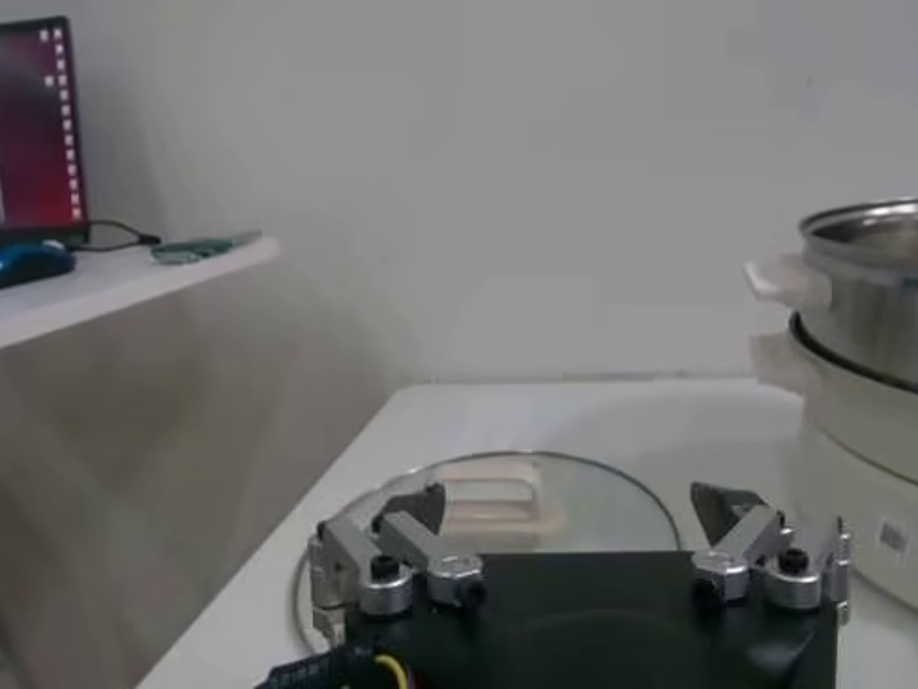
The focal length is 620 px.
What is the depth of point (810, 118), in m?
0.643
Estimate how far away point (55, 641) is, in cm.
107.8
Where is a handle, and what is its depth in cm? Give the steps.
Position in the image: (784, 281)
Edges: (748, 281), (829, 281)
Size in the image = 829 − 748 = 81 px
Physical size ≈ 4.8 cm
Distance = focal length × physical size / size in the image = 620 × 4.8 / 81 = 36.7 cm
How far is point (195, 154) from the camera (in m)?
0.749
